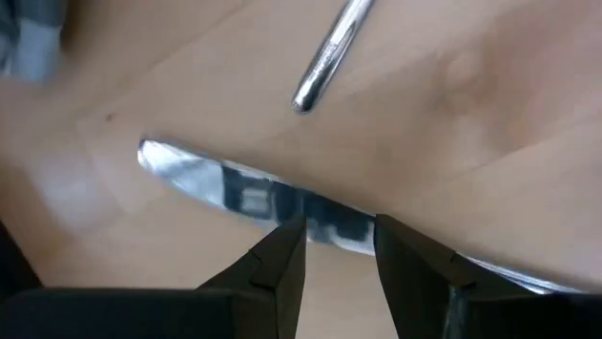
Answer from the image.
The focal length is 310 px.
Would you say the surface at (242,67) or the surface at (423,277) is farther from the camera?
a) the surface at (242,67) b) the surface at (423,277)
a
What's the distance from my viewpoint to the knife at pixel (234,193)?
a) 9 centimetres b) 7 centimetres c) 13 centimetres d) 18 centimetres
c
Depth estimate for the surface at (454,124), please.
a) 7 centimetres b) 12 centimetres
b
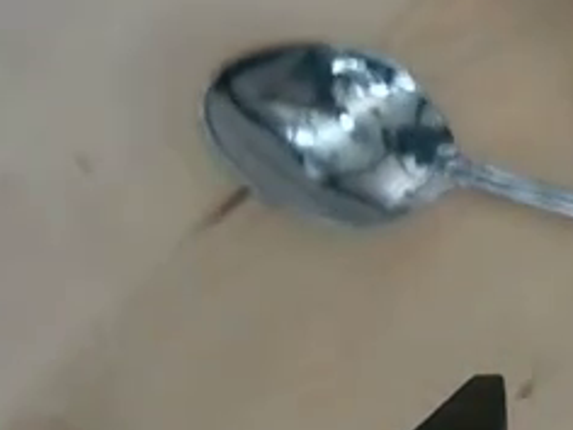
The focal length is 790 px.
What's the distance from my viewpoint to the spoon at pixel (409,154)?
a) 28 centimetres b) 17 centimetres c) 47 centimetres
b
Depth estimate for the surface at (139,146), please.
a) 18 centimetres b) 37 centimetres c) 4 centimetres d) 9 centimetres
a
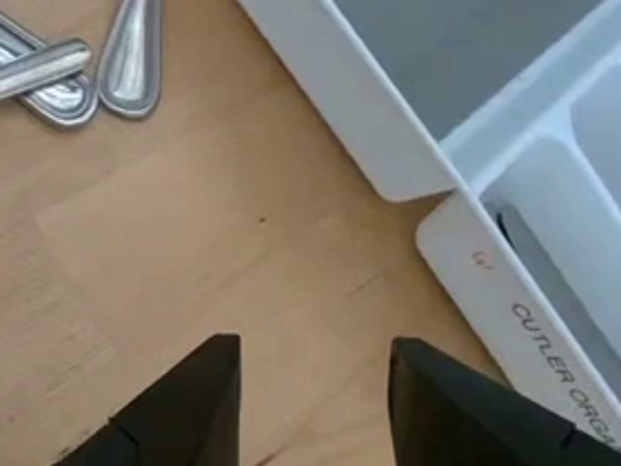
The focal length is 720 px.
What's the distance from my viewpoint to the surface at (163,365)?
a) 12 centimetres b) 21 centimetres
b
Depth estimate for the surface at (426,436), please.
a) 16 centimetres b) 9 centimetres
b
